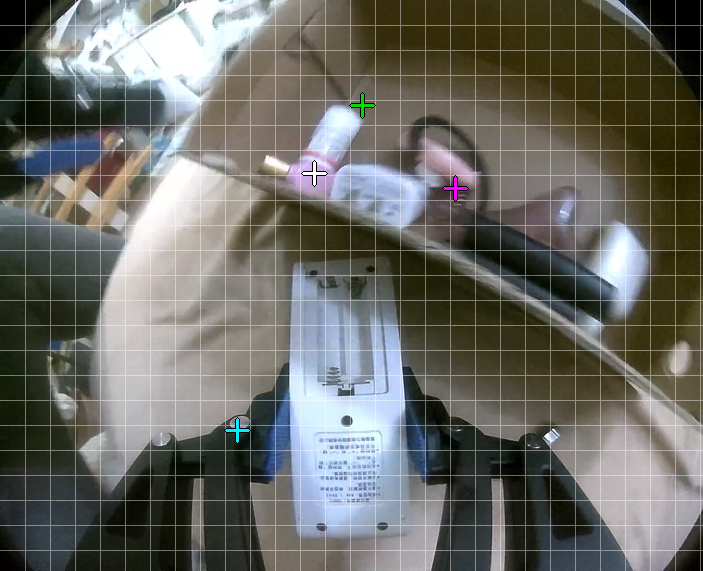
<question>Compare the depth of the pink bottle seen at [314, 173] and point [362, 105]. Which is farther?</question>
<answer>point [362, 105]</answer>
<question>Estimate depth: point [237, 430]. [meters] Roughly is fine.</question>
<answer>0.07m</answer>
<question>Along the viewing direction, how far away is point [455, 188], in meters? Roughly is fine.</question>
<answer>0.13m</answer>
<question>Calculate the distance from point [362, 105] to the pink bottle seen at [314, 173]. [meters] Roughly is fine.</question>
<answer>0.08m</answer>
